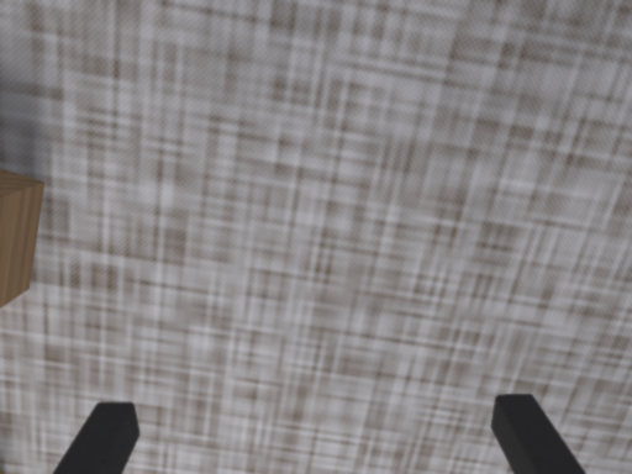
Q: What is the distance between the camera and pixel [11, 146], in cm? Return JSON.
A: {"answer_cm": 15.1}
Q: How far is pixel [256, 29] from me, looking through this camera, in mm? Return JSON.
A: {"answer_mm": 140}
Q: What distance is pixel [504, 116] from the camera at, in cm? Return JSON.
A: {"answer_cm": 14.7}
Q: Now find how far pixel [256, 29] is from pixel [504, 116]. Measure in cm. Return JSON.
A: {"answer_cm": 8.4}
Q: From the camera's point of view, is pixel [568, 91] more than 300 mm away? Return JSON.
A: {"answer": false}
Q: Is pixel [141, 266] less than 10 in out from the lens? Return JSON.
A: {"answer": true}
